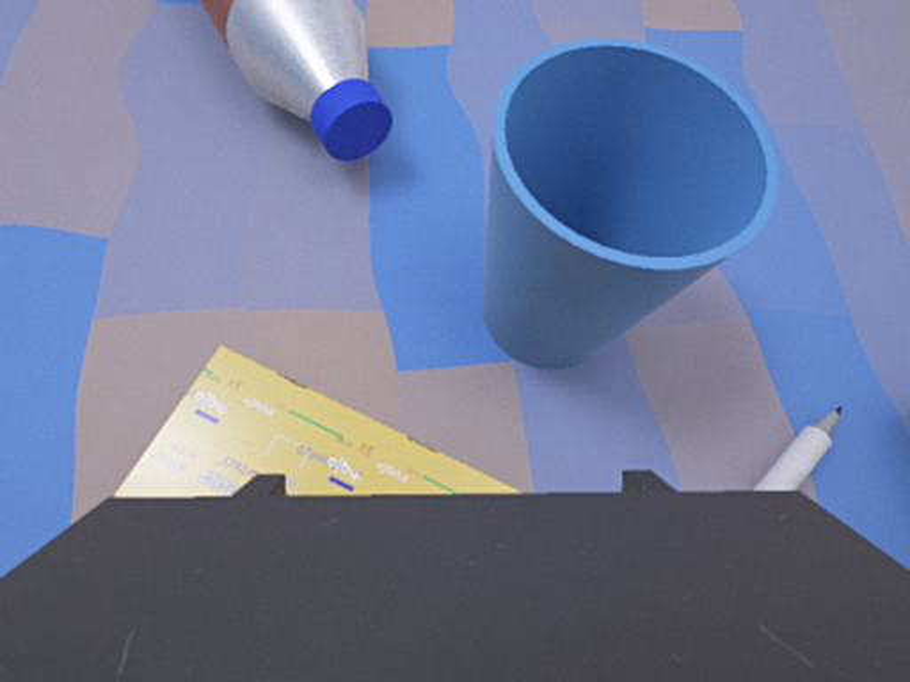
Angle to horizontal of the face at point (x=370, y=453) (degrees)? 0
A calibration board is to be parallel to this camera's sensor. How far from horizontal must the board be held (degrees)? 24
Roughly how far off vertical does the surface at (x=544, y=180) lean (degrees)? 7
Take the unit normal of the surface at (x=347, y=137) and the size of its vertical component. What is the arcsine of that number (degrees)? 0
